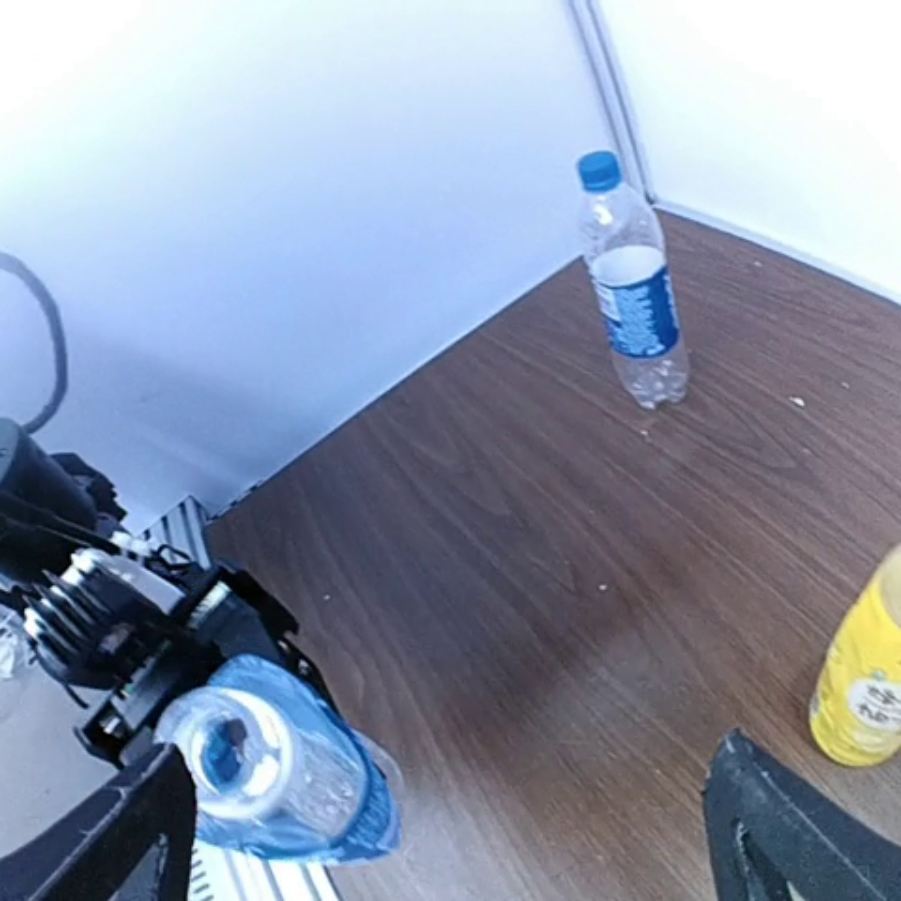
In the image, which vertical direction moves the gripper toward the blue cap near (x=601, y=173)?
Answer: up
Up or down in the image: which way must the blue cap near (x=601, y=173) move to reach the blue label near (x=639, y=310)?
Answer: down
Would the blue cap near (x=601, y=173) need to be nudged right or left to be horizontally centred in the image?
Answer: left
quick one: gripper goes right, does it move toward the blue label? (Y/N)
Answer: Y
